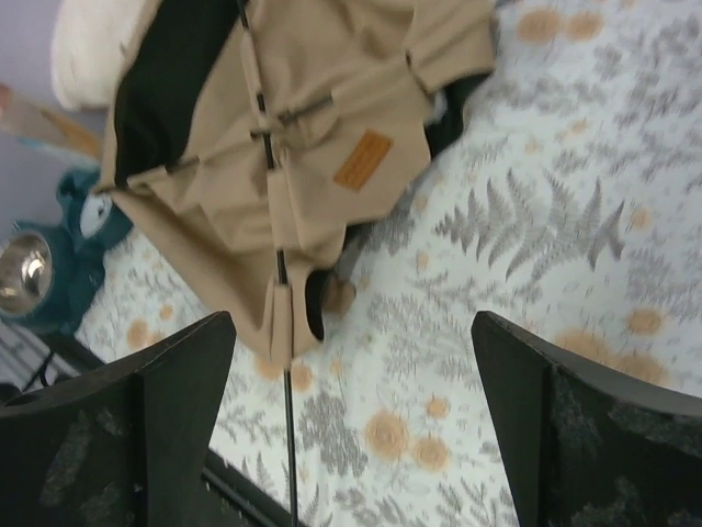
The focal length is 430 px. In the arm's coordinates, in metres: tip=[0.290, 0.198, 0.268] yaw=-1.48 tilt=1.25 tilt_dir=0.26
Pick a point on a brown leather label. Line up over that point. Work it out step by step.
Brown leather label: pixel (374, 145)
Where the gripper would land: (485, 379)
Error right in the image: about -0.072 m
Error up in the image: about 0.218 m
Image right, in the arm's axes = (cos(yaw), sin(yaw)) = (cos(-1.48), sin(-1.48)) = (0.091, -0.996)
Image up, in the arm's axes = (-sin(yaw), cos(yaw)) = (0.996, 0.091)
Move = error right * image right + error up * image up = -0.072 * (0.091, -0.996) + 0.218 * (0.996, 0.091) = (0.211, 0.092) m
Goal = tip + move = (0.290, 0.198) + (0.211, 0.092) = (0.501, 0.290) m
Distance to move = sqrt(0.211^2 + 0.092^2) = 0.230 m
Lined up before moving (within 0.02 m)? 0.230 >= 0.02, so no
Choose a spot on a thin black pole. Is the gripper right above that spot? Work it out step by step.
Thin black pole: pixel (281, 266)
Where the gripper would land: (485, 379)
Error right in the image: about -0.149 m
Error up in the image: about 0.096 m
Image right, in the arm's axes = (cos(yaw), sin(yaw)) = (cos(-1.48), sin(-1.48)) = (0.091, -0.996)
Image up, in the arm's axes = (-sin(yaw), cos(yaw)) = (0.996, 0.091)
Move = error right * image right + error up * image up = -0.149 * (0.091, -0.996) + 0.096 * (0.996, 0.091) = (0.082, 0.157) m
Goal = tip + move = (0.290, 0.198) + (0.082, 0.157) = (0.372, 0.355) m
Distance to move = sqrt(0.082^2 + 0.157^2) = 0.177 m
Lined up (within 0.02 m)? 0.177 >= 0.02, so no
